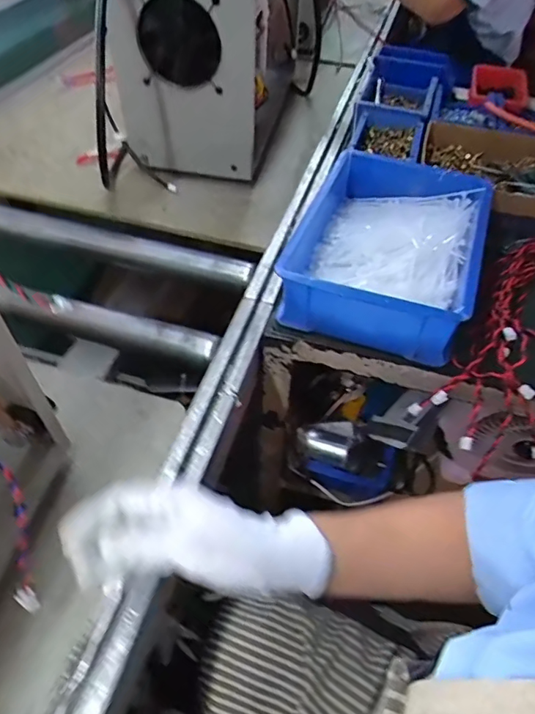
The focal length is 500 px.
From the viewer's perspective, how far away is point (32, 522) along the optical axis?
0.444 m

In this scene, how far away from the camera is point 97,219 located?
76.0 centimetres

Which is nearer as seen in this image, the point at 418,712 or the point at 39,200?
the point at 418,712

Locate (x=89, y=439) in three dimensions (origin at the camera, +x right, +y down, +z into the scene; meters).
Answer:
(-0.177, 0.082, 0.495)

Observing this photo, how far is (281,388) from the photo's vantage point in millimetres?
661

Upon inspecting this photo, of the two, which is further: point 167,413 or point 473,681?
point 167,413

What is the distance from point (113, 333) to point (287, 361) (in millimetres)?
219

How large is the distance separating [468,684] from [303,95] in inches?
42.92

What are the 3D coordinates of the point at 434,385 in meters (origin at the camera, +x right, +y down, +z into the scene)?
(0.194, 0.034, 0.576)

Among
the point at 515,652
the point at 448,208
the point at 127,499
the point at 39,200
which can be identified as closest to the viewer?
the point at 515,652

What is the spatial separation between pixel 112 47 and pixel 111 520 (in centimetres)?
65.7

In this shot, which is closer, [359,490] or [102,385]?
[102,385]

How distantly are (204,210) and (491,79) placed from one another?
0.706 m

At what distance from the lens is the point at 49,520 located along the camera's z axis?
0.452 m

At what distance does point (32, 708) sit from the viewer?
360mm

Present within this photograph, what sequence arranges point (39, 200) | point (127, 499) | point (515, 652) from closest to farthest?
point (515, 652)
point (127, 499)
point (39, 200)

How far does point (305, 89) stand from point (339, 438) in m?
0.749

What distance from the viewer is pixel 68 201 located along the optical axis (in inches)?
30.99

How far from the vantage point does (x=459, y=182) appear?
26.10 inches

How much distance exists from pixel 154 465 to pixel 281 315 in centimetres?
22.1

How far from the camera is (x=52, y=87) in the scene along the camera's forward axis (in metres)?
1.035

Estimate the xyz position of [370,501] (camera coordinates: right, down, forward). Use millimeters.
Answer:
(178, 249, 858)

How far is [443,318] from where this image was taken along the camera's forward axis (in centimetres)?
49.2
